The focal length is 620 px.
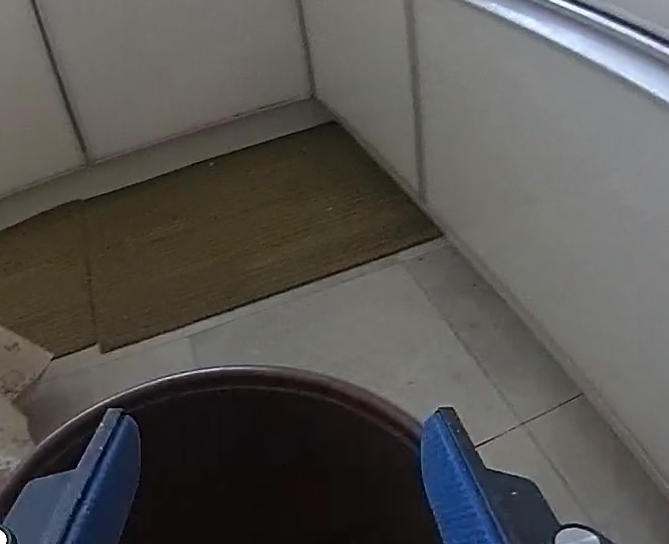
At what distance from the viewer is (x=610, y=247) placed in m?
0.44

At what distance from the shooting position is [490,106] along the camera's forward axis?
54.1 centimetres

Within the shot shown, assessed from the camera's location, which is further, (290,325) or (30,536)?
(290,325)

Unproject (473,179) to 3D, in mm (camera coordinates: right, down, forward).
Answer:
(144, -95, 626)

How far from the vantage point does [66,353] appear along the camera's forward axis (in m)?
0.77

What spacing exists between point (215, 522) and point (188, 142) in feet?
2.56

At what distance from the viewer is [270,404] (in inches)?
13.05

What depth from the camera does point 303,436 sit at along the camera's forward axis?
13.37 inches

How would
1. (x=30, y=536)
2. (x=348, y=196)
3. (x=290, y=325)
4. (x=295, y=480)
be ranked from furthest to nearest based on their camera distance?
1. (x=348, y=196)
2. (x=290, y=325)
3. (x=295, y=480)
4. (x=30, y=536)

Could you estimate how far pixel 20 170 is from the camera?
931 mm

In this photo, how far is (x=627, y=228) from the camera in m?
0.42

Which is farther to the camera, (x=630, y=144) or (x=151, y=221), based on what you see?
(x=151, y=221)

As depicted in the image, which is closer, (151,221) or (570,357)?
(570,357)

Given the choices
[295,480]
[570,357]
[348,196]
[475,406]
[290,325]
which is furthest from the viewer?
[348,196]

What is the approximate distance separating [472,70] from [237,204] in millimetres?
517

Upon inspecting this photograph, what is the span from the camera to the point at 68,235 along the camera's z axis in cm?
96.2

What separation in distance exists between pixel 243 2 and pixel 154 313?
508mm

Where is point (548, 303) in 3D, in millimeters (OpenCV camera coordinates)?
(203, 29, 563)

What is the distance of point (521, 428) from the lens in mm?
612

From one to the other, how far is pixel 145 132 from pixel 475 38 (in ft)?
2.11

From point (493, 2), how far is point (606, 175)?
17.4cm

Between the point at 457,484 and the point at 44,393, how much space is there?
0.74 meters

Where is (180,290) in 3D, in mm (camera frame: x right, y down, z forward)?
(-212, 25, 836)
